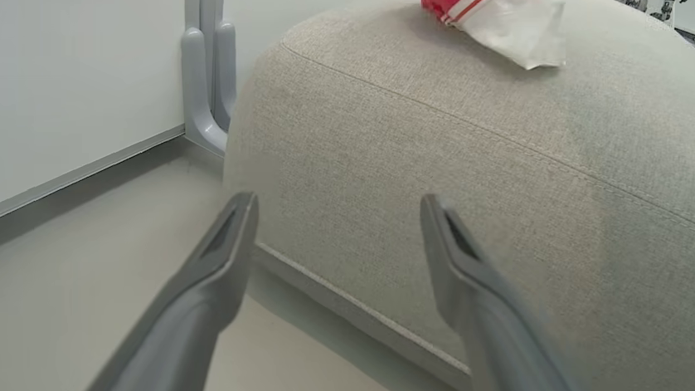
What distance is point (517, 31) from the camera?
0.339 metres

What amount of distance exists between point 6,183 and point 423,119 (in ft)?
1.621

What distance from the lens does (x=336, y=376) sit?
0.484 metres

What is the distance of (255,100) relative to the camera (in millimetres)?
393

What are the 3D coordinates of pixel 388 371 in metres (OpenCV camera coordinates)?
(0.051, 0.216, 0.505)

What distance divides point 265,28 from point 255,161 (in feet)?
1.462

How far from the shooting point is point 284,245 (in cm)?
44.1

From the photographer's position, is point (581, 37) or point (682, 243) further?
point (581, 37)

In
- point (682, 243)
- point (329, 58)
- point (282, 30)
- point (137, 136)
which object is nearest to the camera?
point (682, 243)

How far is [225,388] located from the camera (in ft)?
1.450

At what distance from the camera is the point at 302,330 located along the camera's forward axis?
20.46 inches

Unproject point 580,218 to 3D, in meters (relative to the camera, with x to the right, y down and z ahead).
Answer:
(0.170, 0.017, 0.302)

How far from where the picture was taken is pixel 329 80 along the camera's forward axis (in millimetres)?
356

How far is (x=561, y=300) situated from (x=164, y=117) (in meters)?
0.593

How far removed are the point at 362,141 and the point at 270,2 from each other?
0.516 metres

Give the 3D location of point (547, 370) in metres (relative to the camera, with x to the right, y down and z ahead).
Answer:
(0.032, 0.028, 0.066)

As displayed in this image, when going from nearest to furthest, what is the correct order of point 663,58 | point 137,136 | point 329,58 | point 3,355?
point 329,58, point 3,355, point 663,58, point 137,136

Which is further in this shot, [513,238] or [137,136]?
[137,136]

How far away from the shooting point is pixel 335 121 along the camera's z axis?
1.155ft

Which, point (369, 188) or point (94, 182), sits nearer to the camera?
point (369, 188)

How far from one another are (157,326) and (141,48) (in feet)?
1.905

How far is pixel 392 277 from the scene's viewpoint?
0.385m

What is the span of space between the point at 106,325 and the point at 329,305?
26.5cm
